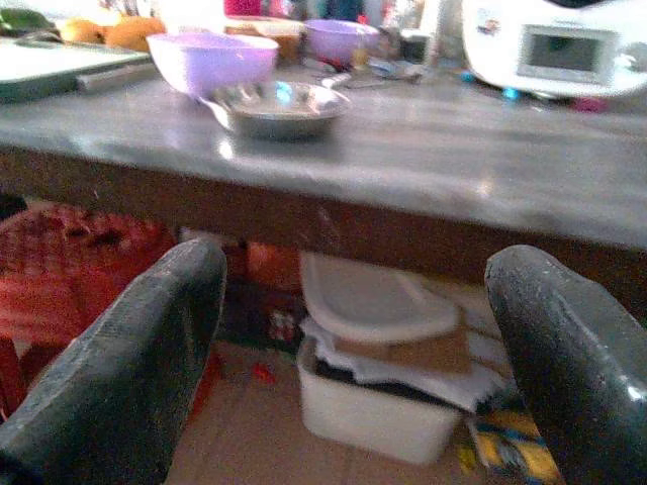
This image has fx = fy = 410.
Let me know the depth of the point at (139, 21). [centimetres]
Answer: 71.5 centimetres
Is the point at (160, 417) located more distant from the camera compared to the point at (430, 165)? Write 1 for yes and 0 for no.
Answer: 0
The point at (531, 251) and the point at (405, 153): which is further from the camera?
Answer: the point at (405, 153)
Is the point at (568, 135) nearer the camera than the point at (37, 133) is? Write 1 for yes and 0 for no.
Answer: 0
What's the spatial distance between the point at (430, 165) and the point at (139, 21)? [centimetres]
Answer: 63.8 centimetres
